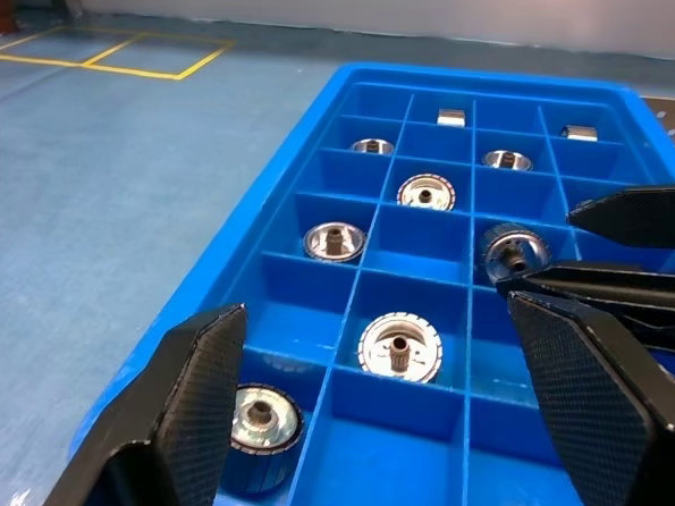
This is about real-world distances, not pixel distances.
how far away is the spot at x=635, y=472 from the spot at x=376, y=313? approx. 18.2cm
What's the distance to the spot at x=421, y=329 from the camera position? approx. 21.4cm
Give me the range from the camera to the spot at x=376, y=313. approx. 24.4cm
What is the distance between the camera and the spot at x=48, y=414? approx. 22.7cm
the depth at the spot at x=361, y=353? approx. 21.1cm
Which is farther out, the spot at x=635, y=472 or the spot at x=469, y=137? the spot at x=469, y=137
